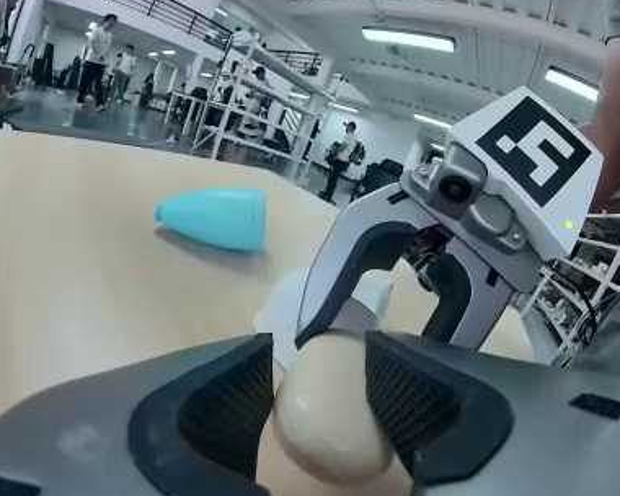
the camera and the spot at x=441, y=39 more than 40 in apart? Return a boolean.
true
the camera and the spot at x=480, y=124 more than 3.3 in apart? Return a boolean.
true
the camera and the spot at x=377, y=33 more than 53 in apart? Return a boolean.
true
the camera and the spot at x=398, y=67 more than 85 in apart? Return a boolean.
true
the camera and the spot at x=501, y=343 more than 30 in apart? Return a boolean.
false
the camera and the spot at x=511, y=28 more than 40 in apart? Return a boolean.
true
